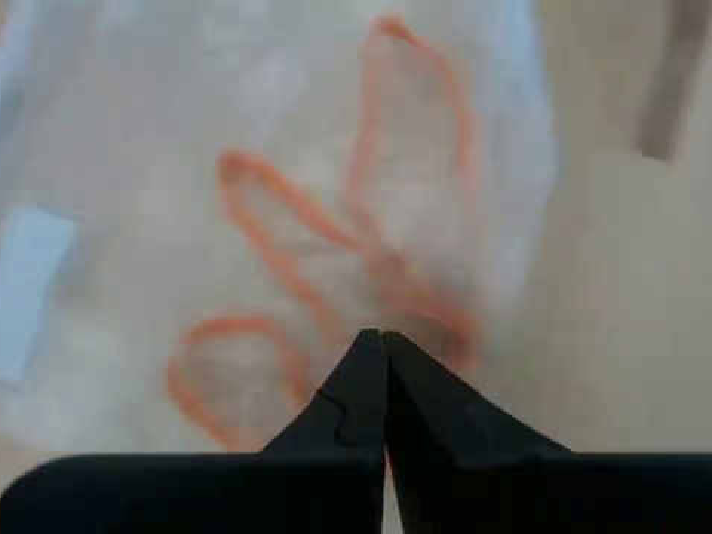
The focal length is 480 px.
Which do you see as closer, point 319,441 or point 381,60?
point 319,441

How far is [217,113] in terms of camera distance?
0.135 metres

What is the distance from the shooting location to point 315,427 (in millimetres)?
62

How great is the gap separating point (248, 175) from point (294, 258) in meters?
0.026

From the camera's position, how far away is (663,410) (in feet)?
0.398

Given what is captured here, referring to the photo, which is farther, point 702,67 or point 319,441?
point 702,67

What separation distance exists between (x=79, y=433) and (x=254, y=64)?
11.2 centimetres

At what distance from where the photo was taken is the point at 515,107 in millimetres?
134

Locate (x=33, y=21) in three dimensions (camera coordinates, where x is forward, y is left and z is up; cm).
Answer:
(14.1, 9.8, 7.4)

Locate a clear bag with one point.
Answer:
[37, 177]

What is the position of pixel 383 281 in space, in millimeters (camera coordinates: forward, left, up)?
(122, -7, -4)

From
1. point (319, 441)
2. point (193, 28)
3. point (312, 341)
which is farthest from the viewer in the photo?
point (193, 28)

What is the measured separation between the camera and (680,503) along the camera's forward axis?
0.037 metres

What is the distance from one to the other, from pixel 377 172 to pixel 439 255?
28 mm

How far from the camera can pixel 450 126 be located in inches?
5.25

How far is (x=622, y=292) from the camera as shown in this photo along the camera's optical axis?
126 millimetres

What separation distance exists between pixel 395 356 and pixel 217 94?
0.308 ft

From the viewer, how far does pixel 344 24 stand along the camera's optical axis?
0.456ft
